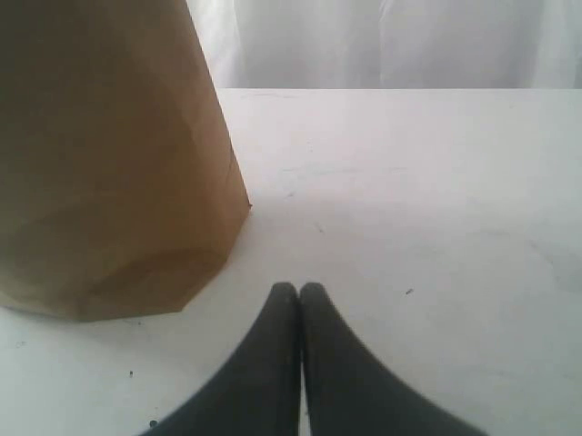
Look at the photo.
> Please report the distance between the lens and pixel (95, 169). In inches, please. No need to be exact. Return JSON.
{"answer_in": 10}
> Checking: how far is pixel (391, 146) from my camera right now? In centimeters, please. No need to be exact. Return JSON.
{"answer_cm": 54}
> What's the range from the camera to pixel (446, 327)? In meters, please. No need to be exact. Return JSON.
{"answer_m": 0.31}
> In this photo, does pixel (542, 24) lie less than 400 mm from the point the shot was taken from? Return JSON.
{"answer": false}
